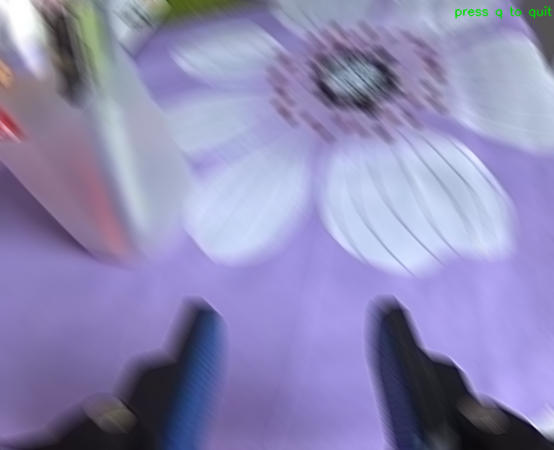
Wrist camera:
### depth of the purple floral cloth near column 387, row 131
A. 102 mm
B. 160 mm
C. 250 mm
C

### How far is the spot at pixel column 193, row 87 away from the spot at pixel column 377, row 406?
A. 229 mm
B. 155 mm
A

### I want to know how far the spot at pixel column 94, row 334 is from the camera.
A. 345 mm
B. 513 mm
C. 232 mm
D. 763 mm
C

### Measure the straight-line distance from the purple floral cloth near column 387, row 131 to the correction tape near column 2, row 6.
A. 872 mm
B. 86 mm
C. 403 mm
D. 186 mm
D

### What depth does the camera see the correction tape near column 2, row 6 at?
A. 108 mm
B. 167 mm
B

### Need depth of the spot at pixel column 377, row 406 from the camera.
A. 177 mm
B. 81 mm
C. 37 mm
A

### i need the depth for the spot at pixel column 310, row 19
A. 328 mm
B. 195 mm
A

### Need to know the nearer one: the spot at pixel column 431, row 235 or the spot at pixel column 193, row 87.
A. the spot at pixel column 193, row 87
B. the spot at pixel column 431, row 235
B

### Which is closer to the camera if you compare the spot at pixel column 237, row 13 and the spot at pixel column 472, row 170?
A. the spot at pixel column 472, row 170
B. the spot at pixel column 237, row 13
A

